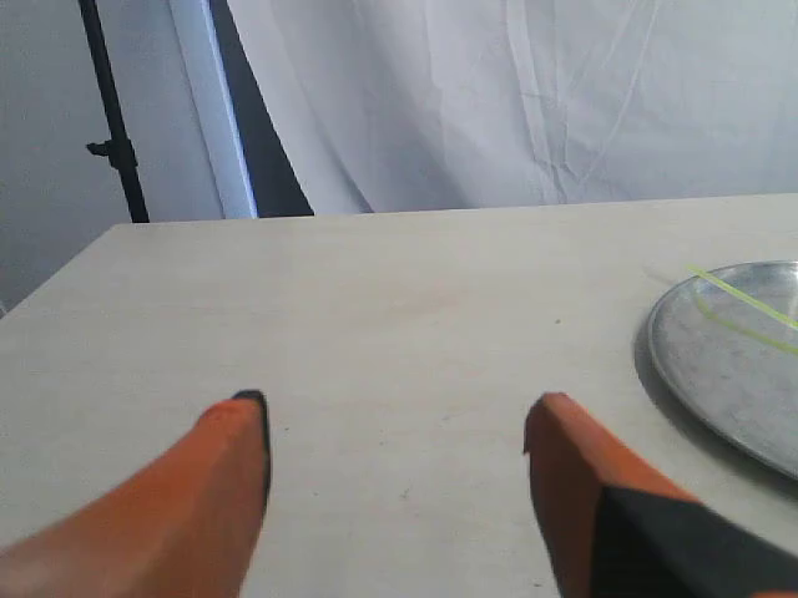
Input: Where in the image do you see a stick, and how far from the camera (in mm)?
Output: (x=742, y=295), 462 mm
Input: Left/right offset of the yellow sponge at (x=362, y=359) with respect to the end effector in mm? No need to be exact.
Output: Not found.
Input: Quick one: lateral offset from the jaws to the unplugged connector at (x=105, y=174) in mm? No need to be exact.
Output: Not in view.
